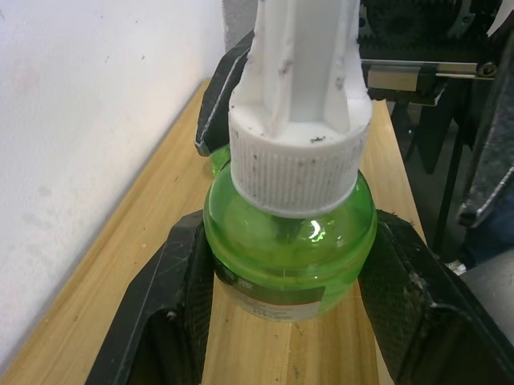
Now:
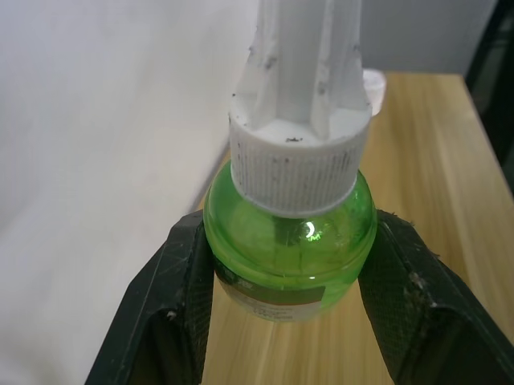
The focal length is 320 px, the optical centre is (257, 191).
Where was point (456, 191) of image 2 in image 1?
hidden
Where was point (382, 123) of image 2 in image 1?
hidden
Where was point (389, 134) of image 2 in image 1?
hidden
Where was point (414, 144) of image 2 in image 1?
hidden
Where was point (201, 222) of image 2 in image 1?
on the gripper
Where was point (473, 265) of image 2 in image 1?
hidden
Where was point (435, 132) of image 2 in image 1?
hidden
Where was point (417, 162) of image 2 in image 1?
hidden
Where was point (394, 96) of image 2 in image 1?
hidden
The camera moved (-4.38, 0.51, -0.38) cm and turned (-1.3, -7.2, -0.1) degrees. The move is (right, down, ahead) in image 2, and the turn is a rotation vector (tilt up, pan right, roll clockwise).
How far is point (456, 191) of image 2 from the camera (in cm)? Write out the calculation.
Same point in image 1: hidden, so can't triangulate
Estimated depth ≈ 31.0 cm
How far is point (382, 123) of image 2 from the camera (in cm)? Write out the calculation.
Same point in image 1: hidden, so can't triangulate
Estimated depth ≈ 40.6 cm
